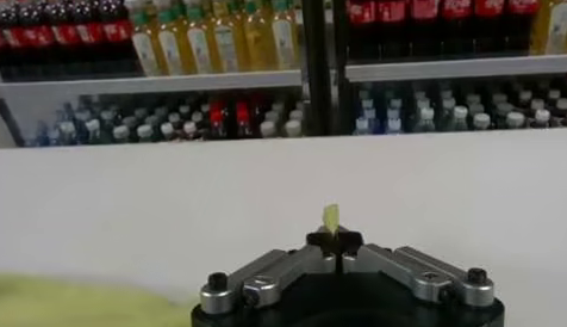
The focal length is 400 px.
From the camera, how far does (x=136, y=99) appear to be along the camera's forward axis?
133.6 centimetres

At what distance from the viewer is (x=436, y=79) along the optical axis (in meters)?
1.105

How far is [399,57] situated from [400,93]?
0.768ft

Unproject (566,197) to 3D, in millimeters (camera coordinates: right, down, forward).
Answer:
(255, 31, 331)

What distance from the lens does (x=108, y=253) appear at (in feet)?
1.182

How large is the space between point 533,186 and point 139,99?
1232 mm

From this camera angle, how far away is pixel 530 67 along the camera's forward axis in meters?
0.837

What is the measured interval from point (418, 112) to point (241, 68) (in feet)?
1.534

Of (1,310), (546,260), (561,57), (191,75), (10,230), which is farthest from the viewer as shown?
(191,75)

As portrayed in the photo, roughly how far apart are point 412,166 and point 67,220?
35.3cm

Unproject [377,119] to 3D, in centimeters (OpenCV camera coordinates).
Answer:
(25.5, -11.8, 105.1)

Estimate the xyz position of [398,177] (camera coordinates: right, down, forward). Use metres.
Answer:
(0.118, 0.014, 0.395)

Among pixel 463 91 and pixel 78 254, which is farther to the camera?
pixel 463 91

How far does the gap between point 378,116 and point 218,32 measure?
473 mm

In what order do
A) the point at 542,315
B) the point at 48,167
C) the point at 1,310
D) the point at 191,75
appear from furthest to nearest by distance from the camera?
the point at 191,75, the point at 48,167, the point at 1,310, the point at 542,315

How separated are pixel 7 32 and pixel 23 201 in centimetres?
85.3

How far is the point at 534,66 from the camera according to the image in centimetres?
83.3

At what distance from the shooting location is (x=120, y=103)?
131.5 centimetres

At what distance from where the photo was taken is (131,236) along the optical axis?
0.377m

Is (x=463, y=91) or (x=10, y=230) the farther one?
(x=463, y=91)

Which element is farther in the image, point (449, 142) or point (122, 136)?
point (122, 136)

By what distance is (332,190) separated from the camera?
1.290 ft

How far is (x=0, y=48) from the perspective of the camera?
3.669ft
